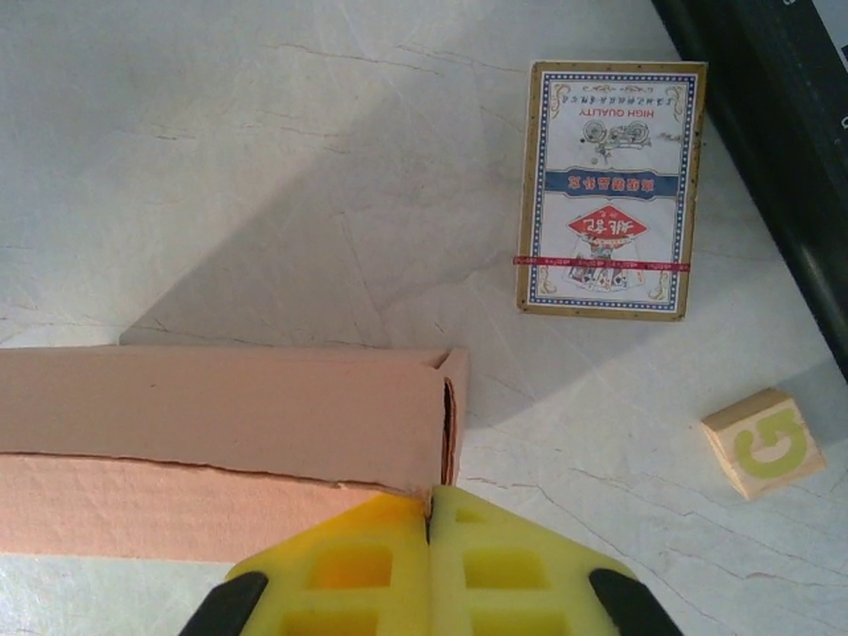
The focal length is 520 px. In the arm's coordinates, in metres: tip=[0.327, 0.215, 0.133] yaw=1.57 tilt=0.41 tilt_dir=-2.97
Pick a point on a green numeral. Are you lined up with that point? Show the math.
Green numeral: pixel (762, 441)
Where the gripper would land: (445, 389)
Gap right in the image ~ 0.116 m
Gap up in the image ~ -0.016 m
Image right, in the arm's axes = (cos(yaw), sin(yaw)) = (cos(1.57), sin(1.57)) = (0.001, 1.000)
Image up, in the arm's axes = (-sin(yaw), cos(yaw)) = (-1.000, 0.001)
Move = gap right * image right + gap up * image up = 0.116 * (0.001, 1.000) + (-0.016) * (-1.000, 0.001) = (0.016, 0.116) m
Goal = tip + move = (0.327, 0.215) + (0.016, 0.116) = (0.343, 0.331) m
Length of the move = sqrt(0.016**2 + 0.116**2) = 0.117 m
Lined up (within 0.02 m)? 0.117 >= 0.02, so no
